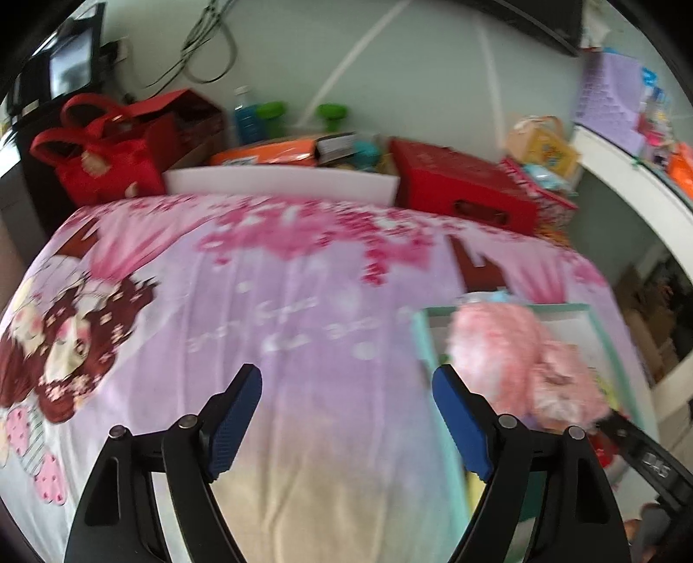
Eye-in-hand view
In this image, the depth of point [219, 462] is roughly 61 millimeters.
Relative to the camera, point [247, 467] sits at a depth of 147 millimeters.
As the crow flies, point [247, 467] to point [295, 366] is 89 millimeters.
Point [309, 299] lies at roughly 254 millimeters from the camera.
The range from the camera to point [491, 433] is 63 millimeters.
